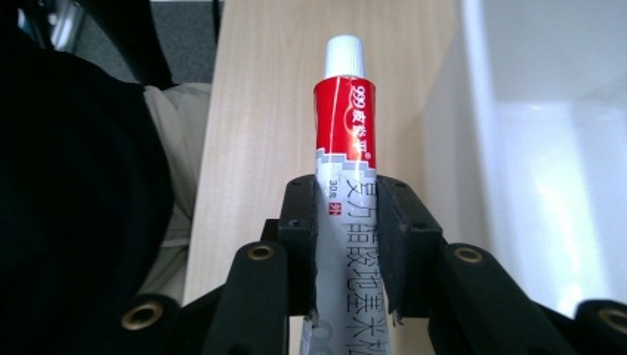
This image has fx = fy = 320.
The surface at <306, 156>: less than 100 mm from camera? no
Calculate the distance from the surface at <99, 61> to the surface at <546, 161>. around 1354 mm
Compute the depth difference, the surface at <70, 36> minus the surface at <507, 68>. around 921 mm
Work out how far the surface at <507, 68> is from the surface at <70, 36>. around 1422 mm
